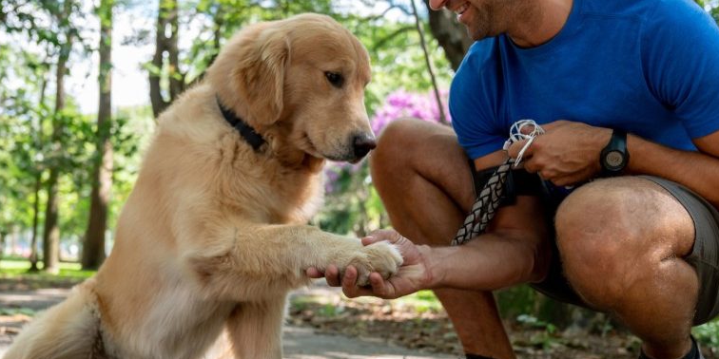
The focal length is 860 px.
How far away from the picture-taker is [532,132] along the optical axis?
290 centimetres

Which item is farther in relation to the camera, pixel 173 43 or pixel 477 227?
pixel 173 43

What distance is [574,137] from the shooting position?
2765 millimetres

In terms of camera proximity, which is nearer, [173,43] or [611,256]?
[611,256]

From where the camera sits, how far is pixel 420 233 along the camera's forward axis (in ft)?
10.8

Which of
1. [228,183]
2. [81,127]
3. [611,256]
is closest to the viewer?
[611,256]

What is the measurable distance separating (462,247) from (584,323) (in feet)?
12.7

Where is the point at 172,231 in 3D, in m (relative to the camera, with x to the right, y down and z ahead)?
(-0.69, 0.19, 3.13)

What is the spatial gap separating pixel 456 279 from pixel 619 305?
49 centimetres

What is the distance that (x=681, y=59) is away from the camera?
2.67 metres

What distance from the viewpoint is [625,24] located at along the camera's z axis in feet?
9.18

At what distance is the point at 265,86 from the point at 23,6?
8810 mm

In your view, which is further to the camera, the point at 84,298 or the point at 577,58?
the point at 84,298

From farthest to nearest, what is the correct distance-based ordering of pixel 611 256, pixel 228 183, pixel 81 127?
pixel 81 127 → pixel 228 183 → pixel 611 256

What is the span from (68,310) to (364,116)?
1465mm

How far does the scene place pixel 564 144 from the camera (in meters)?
2.77

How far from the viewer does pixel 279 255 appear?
9.11 feet

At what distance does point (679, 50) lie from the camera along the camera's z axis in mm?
2676

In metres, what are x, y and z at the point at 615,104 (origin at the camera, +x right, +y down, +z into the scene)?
(0.82, -0.24, 2.82)

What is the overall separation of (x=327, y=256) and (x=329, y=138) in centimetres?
71

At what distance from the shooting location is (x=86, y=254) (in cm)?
1963

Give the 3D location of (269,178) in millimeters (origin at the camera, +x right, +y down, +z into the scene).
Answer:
(-336, -5, 3178)

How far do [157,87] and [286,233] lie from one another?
1283 cm
